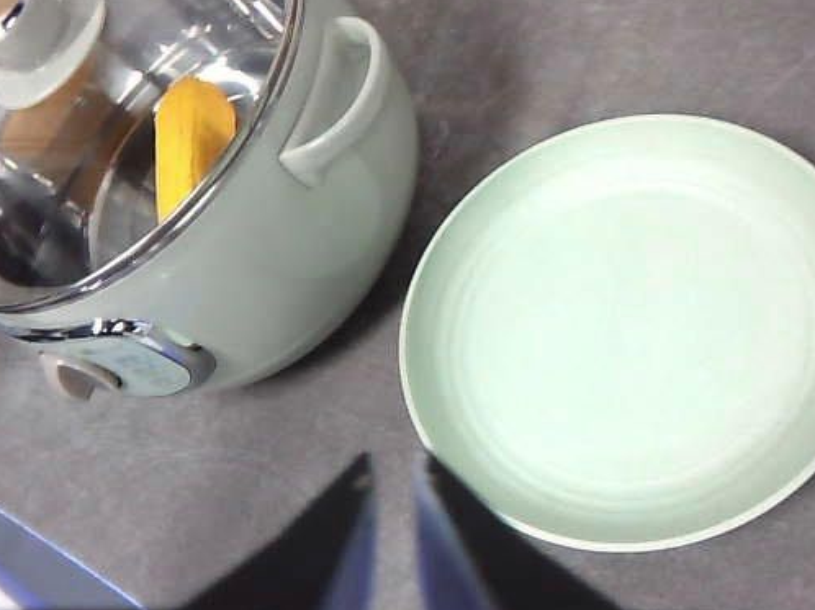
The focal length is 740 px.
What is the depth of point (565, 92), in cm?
40.6
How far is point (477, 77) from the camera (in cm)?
44.0
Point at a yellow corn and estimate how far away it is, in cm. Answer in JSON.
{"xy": [197, 113], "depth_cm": 40.6}
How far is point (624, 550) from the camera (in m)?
0.284
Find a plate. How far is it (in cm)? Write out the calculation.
Pixel: (640, 334)
Edges: (490, 176), (799, 485)
Apparent size = √((799 − 490)² + (485 − 176)²) = 437 px
Real size ≈ 19.7 cm
Distance = focal length × real size / apparent size = 740 × 19.7 / 437 = 33.4 cm
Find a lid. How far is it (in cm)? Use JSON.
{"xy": [36, 206], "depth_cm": 41.0}
